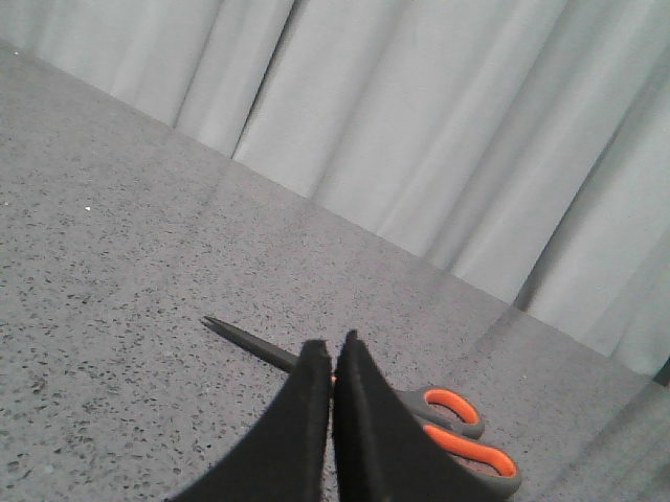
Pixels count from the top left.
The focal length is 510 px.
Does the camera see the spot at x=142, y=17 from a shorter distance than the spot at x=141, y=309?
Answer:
No
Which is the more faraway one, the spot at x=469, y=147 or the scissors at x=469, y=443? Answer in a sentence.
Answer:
The spot at x=469, y=147, it's more distant.
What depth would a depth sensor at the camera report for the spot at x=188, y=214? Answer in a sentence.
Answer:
The camera is 402 millimetres from the spot at x=188, y=214.
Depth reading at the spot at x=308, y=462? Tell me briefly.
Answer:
Looks like 69 millimetres.
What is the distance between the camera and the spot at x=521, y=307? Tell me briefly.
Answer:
676 millimetres or so.
